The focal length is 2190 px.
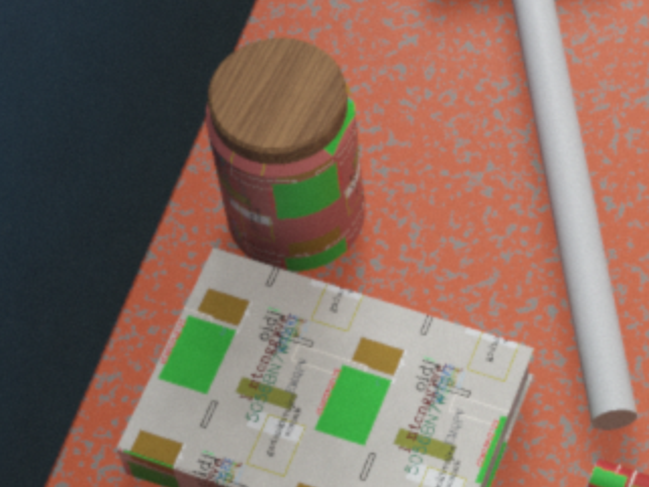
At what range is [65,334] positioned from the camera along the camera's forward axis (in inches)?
57.52

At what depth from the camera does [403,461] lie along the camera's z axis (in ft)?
3.686

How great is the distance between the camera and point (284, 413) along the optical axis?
1.142 m

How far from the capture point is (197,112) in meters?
1.617

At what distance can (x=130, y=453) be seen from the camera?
113.8 cm

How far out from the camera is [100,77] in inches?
55.04

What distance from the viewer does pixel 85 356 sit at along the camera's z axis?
151.3cm

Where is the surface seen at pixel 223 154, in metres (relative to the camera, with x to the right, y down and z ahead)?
(-0.052, -0.046, 1.135)

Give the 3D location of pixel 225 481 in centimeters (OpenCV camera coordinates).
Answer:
(-5.0, 12.2, 112.5)

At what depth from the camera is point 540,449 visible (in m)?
1.156

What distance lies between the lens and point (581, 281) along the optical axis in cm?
117.7
